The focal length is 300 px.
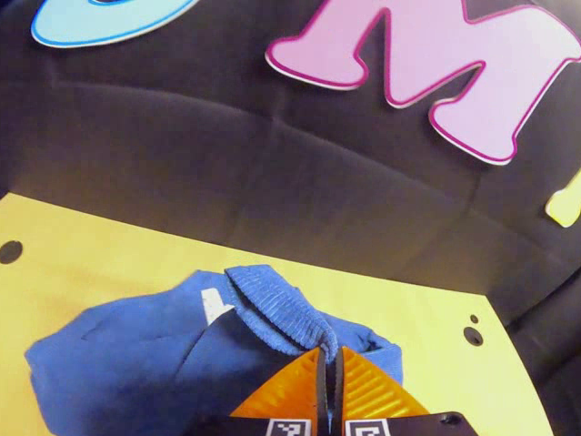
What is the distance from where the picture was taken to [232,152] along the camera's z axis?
336mm

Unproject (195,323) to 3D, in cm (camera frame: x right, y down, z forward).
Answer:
(-11.3, 13.3, 30.0)

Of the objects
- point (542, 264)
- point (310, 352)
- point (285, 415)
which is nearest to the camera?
point (285, 415)

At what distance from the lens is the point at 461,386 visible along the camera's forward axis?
0.32 metres

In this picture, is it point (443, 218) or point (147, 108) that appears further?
point (443, 218)

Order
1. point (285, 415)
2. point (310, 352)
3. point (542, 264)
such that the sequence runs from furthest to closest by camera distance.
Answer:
1. point (542, 264)
2. point (310, 352)
3. point (285, 415)

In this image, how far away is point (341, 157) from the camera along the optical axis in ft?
1.10

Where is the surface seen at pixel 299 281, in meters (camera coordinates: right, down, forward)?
(0.013, 0.111, 0.439)

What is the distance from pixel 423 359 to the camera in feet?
1.17

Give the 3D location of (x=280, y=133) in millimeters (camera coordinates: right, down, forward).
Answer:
(-13, -110, 320)

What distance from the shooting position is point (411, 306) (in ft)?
1.50

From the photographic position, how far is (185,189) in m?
0.37

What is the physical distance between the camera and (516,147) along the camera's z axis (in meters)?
0.30

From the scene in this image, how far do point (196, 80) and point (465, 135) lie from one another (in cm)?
31.4

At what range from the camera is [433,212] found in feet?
1.27

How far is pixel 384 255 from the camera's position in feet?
1.50

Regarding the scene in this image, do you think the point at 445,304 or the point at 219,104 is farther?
the point at 445,304

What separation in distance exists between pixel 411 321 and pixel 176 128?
47.4 centimetres

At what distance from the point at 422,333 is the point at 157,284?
0.42 m

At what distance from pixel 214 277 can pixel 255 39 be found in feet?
1.08

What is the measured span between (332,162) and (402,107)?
4.37 inches

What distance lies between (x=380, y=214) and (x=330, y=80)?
0.717ft

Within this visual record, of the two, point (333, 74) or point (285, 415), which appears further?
point (333, 74)
